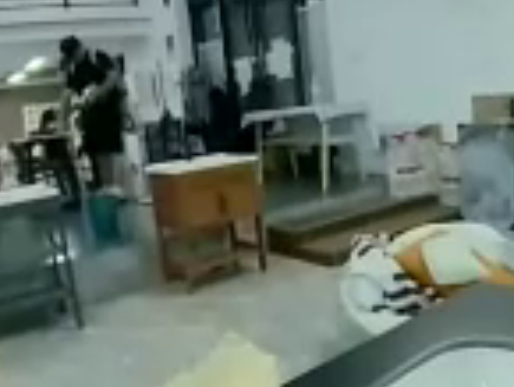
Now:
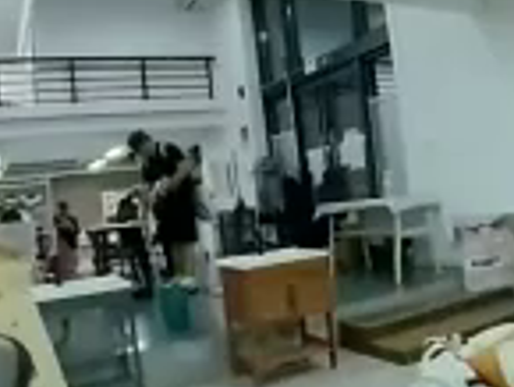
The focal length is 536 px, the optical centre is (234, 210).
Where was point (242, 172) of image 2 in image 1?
[168, 82]
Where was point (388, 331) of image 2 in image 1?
[315, 235]
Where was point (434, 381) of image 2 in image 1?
[362, 277]
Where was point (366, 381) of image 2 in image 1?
[296, 282]
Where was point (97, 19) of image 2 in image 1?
out of view
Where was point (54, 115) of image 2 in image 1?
out of view
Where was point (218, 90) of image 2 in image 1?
out of view
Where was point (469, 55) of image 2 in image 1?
out of view
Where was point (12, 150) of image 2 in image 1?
out of view
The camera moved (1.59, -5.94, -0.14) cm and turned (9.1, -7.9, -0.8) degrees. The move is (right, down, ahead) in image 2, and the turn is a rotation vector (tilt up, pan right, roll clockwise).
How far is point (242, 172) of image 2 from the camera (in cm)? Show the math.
Match in image 1: (168, 82)
Lens distortion: small
Without the rotation = (168, 82) rotated by (-9.1, 7.9, 0.8) degrees = (244, 170)
Disparity in x = 244 - 242 = 2 px, too small to triangulate
Estimated depth: about 531.2 cm
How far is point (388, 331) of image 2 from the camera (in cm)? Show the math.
Match in image 1: (315, 235)
Lens distortion: small
Without the rotation = (315, 235) rotated by (-9.1, 7.9, 0.8) degrees = (394, 326)
Disparity in x = 394 - 388 = 6 px, too small to triangulate
Estimated depth: about 377.1 cm
